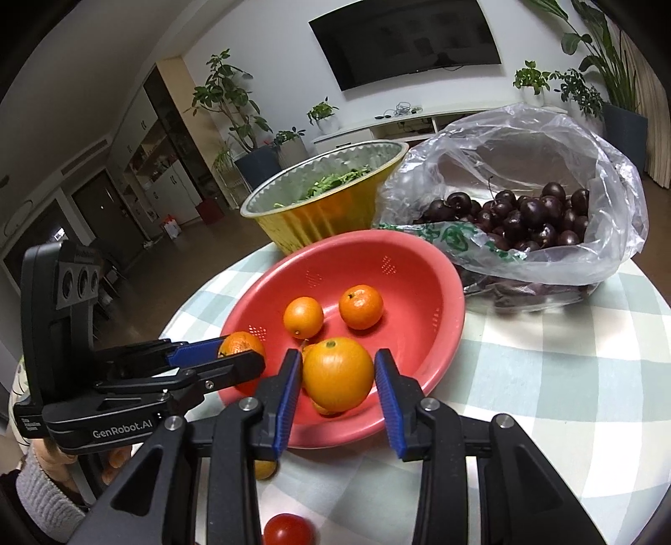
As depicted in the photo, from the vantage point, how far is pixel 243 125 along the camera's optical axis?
1989 millimetres

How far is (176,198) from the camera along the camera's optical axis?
3180 mm

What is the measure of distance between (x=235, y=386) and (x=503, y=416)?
162 millimetres

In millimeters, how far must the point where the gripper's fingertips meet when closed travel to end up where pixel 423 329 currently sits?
93

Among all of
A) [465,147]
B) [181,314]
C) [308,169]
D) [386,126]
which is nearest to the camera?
[465,147]

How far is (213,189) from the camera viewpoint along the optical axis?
9.265ft

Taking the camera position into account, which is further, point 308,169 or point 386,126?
point 386,126

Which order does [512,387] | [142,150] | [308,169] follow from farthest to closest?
[142,150]
[308,169]
[512,387]

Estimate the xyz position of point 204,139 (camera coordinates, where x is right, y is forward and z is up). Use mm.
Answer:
(-1533, 2319, 1752)

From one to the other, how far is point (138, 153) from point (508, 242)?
4.774m

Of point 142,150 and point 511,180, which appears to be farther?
point 142,150

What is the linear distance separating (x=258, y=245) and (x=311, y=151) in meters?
1.149

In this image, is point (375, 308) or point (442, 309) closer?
point (442, 309)

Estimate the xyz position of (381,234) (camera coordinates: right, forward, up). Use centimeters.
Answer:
(4.1, 22.9, 5.1)

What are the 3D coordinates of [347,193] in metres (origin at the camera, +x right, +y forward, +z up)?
(0.011, 0.244, 0.097)

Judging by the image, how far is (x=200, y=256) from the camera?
7.156ft

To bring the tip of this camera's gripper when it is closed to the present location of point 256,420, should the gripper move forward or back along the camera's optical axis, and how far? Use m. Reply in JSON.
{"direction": "back", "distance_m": 0.054}

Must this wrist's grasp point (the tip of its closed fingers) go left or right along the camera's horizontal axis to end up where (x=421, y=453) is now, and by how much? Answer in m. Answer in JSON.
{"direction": "right", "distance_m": 0.026}

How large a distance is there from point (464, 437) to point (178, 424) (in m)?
0.093

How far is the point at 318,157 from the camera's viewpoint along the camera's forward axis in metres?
0.421

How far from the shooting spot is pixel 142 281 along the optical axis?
262.0cm

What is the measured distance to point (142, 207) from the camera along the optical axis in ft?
12.265

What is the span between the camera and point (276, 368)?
0.726 ft

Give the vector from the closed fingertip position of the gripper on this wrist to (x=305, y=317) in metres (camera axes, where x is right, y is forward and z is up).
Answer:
(-0.029, 0.099, 0.013)

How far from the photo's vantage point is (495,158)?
205 millimetres

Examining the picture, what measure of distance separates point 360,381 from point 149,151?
440.3 cm

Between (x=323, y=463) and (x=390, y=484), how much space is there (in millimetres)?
50
